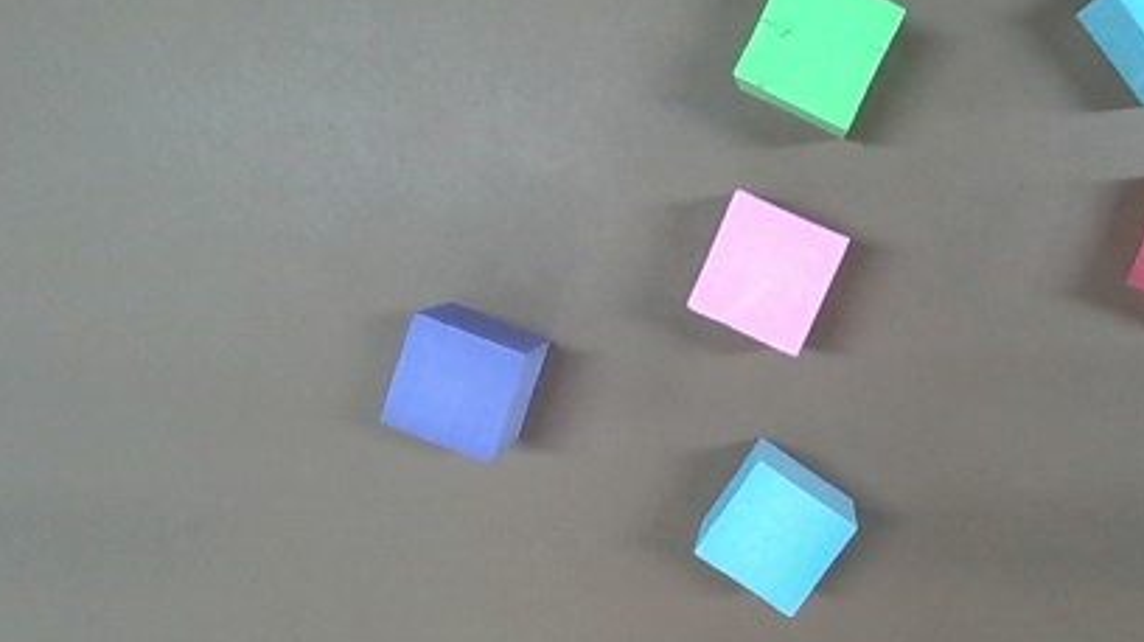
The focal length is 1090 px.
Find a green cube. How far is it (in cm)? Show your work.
Position in the image: (820, 37)
Edge pixels: (759, 17), (877, 76)
Size in the image = √((877 − 759)² + (76 − 17)²) = 132 px
Actual size ≈ 6.1 cm
Depth = focal length × actual size ÷ size in the image = 1090 × 6.1 ÷ 132 = 50.4 cm
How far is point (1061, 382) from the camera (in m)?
0.58
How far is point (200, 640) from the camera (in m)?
0.64
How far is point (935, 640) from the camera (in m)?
0.62
